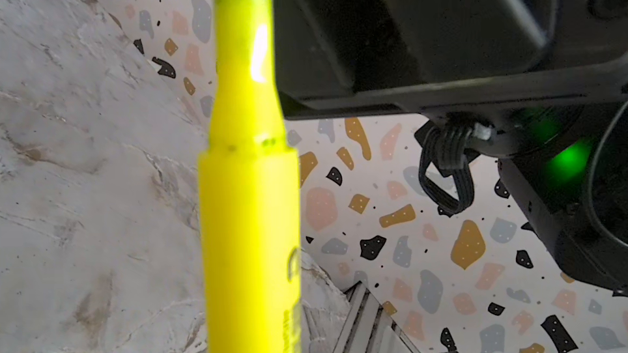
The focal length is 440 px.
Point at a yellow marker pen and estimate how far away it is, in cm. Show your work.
Location: (248, 163)
Opposite edges: (204, 265), (298, 262)
Size in the image = sqrt((298 - 204)^2 + (265 - 262)^2) = 94 px
True size: about 1.3 cm
Distance from the camera = focal length * true size / size in the image = 440 * 1.3 / 94 = 6.1 cm
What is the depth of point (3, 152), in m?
0.357
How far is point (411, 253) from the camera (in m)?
0.636
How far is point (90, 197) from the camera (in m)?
0.395
